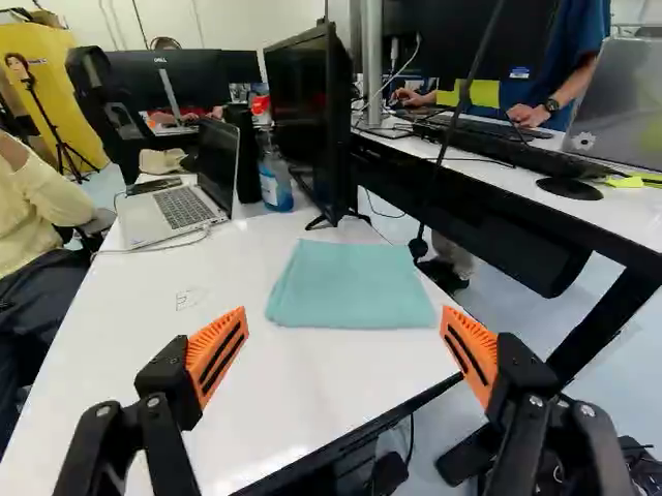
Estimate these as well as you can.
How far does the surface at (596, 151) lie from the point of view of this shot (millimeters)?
Somewhere near 504 mm.

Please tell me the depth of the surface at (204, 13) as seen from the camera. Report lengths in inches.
It's roughly 164.0 in from the lens.

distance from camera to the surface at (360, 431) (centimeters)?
It's about 26.3 cm away.

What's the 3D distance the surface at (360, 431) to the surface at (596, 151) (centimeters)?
It comes to 70.1 cm.

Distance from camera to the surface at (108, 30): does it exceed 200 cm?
yes

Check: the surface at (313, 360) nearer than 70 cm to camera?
yes

